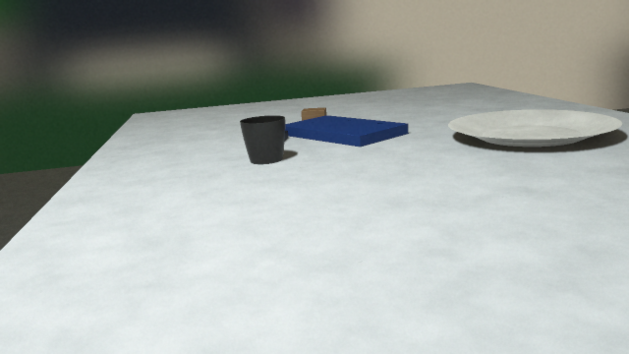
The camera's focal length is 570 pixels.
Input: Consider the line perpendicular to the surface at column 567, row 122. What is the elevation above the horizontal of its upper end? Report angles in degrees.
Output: 72
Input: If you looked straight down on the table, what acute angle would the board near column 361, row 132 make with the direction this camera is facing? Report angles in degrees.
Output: 41
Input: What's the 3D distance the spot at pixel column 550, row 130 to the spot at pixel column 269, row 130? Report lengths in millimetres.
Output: 465
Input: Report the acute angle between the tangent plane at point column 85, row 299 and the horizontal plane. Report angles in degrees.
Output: 0
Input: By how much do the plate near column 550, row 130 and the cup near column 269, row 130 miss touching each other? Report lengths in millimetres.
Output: 266
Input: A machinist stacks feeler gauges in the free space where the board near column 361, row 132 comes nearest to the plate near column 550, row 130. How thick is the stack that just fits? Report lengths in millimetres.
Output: 75
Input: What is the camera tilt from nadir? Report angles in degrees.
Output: 75
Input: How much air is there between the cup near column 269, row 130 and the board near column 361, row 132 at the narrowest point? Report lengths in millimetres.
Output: 115
